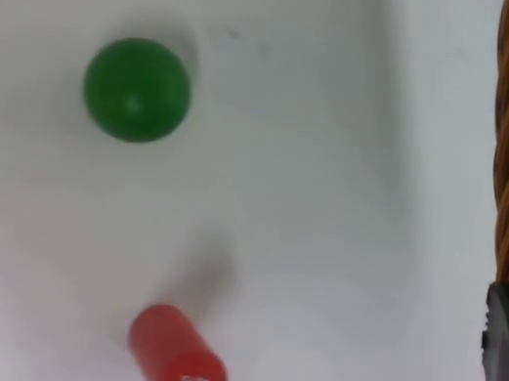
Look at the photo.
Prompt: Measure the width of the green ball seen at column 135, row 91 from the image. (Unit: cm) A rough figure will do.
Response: 4 cm

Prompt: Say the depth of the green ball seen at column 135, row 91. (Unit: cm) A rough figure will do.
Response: 25 cm

